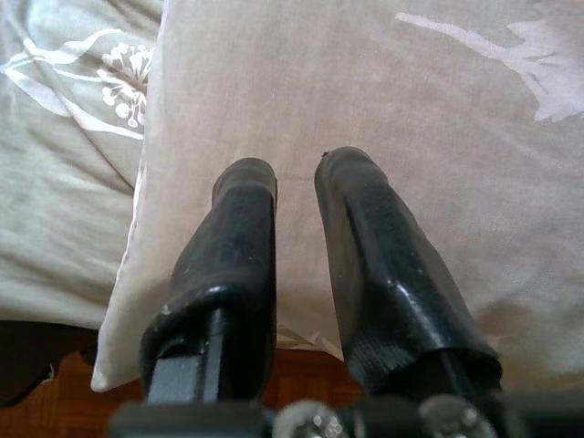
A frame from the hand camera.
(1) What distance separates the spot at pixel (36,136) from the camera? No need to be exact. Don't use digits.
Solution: Two hundred thirty-four millimetres.
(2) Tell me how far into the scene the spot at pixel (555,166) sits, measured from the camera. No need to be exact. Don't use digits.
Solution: One hundred seventy millimetres.
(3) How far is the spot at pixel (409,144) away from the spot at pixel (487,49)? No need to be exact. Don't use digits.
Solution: Fifty-seven millimetres.
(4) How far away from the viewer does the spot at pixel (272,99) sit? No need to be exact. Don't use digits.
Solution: One hundred seventy-six millimetres.
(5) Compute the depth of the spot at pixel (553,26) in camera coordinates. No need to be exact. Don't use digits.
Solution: One hundred sixty-five millimetres.
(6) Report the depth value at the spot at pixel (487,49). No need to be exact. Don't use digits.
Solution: One hundred sixty-nine millimetres.
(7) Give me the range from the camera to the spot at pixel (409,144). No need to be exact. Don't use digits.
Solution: One hundred seventy-four millimetres.
